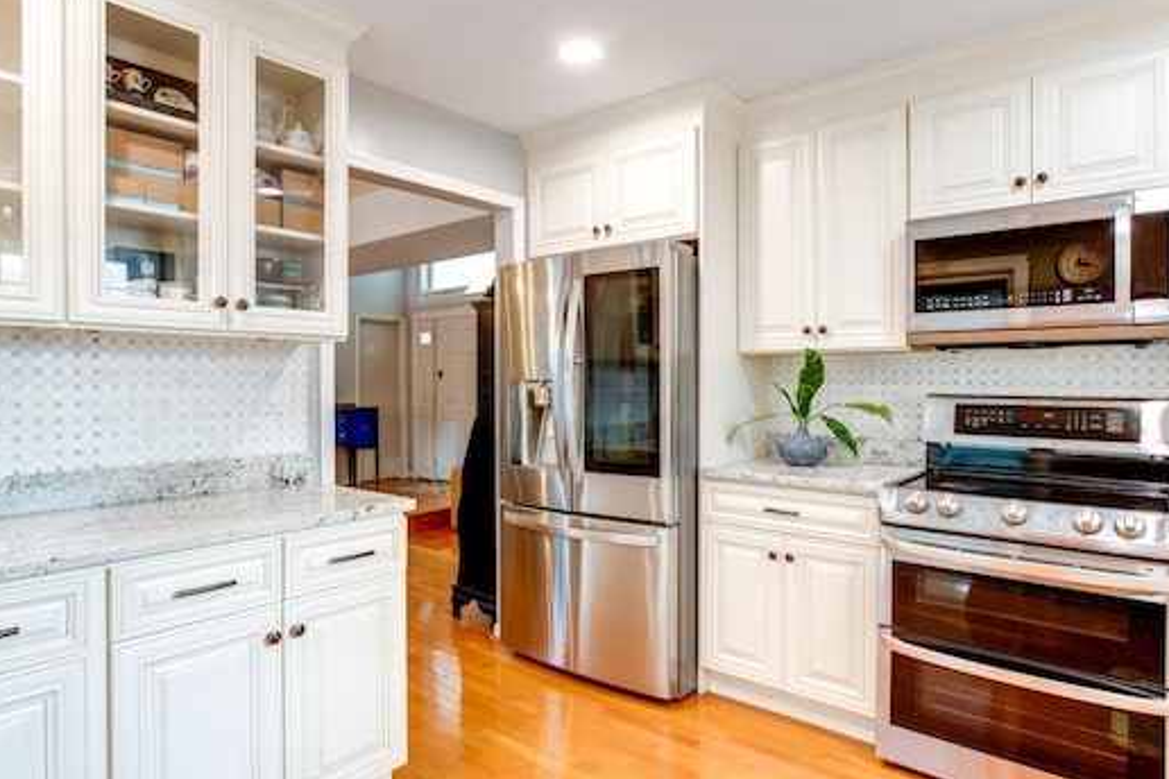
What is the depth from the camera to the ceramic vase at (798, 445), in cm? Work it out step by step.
Edge pixels: (775, 447), (827, 447)
Physical size across the line of sight ~ 21.0 cm
Size in the image = 827 - 775 = 52 px
Focal length ~ 700 px
Depth = focal length * physical size / size in the image = 700 * 21.0 / 52 = 282.7 cm
